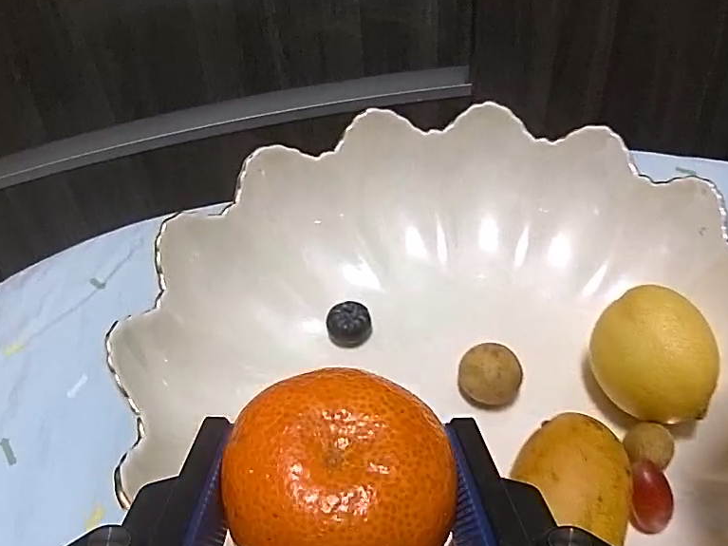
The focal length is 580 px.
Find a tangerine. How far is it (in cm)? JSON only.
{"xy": [336, 484], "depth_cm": 9.0}
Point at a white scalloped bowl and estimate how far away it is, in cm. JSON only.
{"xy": [474, 232], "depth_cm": 30.2}
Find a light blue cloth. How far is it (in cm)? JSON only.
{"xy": [14, 424], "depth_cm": 25.6}
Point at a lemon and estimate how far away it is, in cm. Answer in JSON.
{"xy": [653, 351], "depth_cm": 20.5}
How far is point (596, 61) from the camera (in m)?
0.59
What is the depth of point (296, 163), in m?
0.28
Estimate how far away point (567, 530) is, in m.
0.08
